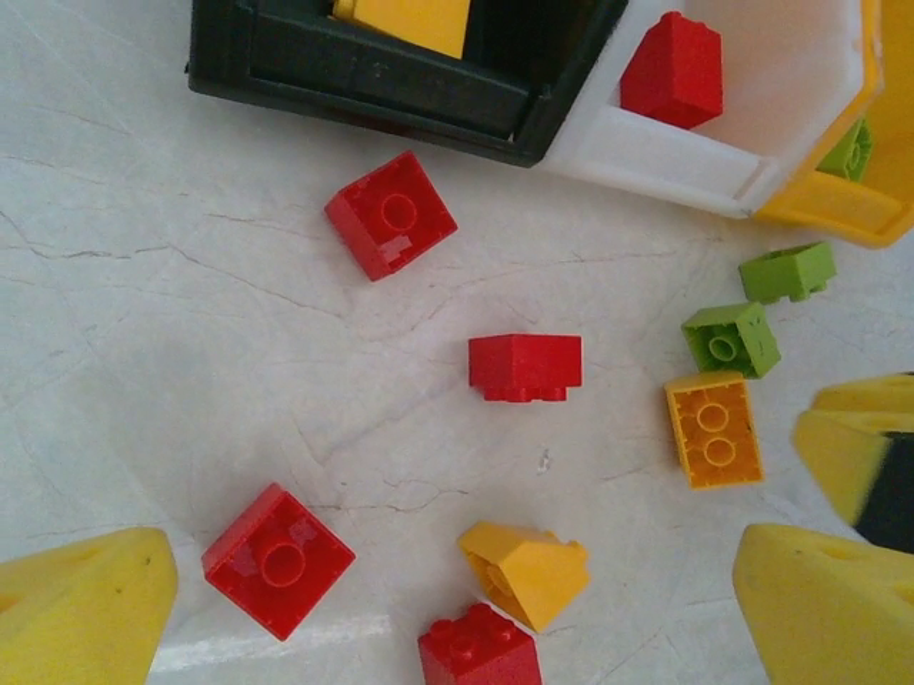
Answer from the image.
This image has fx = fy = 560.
**Question:** If the picture loses rows of pixels from its bottom, does the yellow brick at (531, 574) outlast the lime green brick at (731, 338)?
1. yes 2. no
**Answer:** 2. no

**Question:** If the image were flipped horizontally, which would be further left, the lime green brick at (731, 338) or the yellow brick at (531, 574)?
1. the yellow brick 2. the lime green brick
**Answer:** 2. the lime green brick

**Question:** If the photo were cut vertically halfway between the lime green brick at (731, 338) and the yellow brick at (531, 574), would the yellow brick at (531, 574) be on the right or left piece?
1. right 2. left
**Answer:** 2. left

